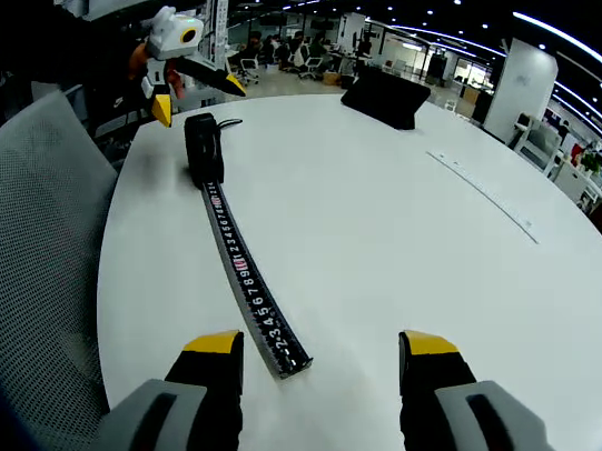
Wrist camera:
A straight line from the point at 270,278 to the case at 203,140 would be seven inches long.
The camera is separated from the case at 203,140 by ten inches.
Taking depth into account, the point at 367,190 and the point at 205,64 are thirteen inches apart.
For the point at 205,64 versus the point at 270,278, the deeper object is the point at 205,64.
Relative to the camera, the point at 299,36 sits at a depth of one hundred seventy-four inches.
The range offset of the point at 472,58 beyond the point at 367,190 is one hundred thirty-one inches.
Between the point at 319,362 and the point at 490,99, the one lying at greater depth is the point at 490,99.
